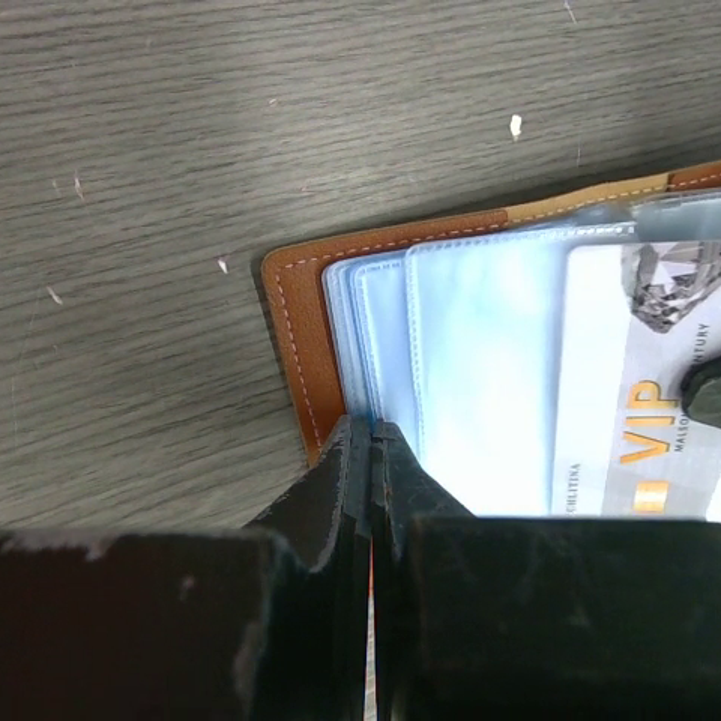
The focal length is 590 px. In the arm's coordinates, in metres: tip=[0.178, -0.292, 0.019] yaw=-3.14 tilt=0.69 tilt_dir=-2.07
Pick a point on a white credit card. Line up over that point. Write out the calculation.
White credit card: at (652, 308)
Going straight down, the gripper lands at: (357, 425)
Offset right in the picture ≈ 0.060 m
Offset up in the picture ≈ 0.034 m
Picture right, in the arm's axes = (cos(yaw), sin(yaw)) = (cos(-3.14), sin(-3.14)) = (-1.000, -0.002)
Picture up, in the arm's axes = (-sin(yaw), cos(yaw)) = (0.002, -1.000)
Move = offset right × picture right + offset up × picture up = 0.060 × (-1.000, -0.002) + 0.034 × (0.002, -1.000) = (-0.060, -0.034) m
New position = tip + move = (0.178, -0.292) + (-0.060, -0.034) = (0.118, -0.326) m
Distance to move = √((-0.060)² + (-0.034)²) = 0.069 m
Lined up before moving (within 0.02 m)? 0.069 ≥ 0.02, so no
